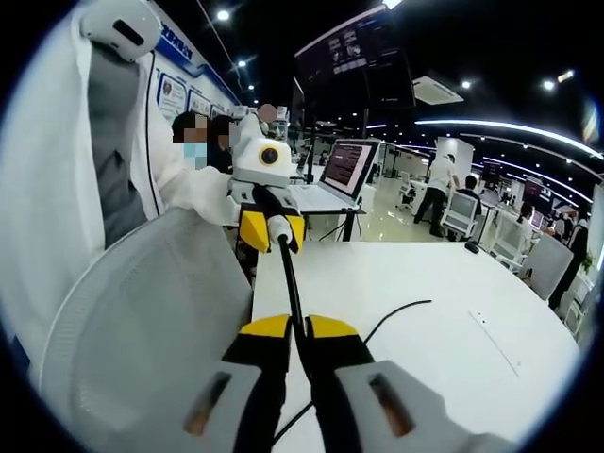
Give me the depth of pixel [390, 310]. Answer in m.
Around 0.417m.
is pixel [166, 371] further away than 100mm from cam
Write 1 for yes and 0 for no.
1
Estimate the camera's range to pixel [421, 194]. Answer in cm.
Around 365.4cm.
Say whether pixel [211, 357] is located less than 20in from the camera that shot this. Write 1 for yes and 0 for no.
1
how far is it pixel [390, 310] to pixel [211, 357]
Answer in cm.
Around 39.6cm.
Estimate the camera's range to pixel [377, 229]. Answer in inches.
Around 120.4in.
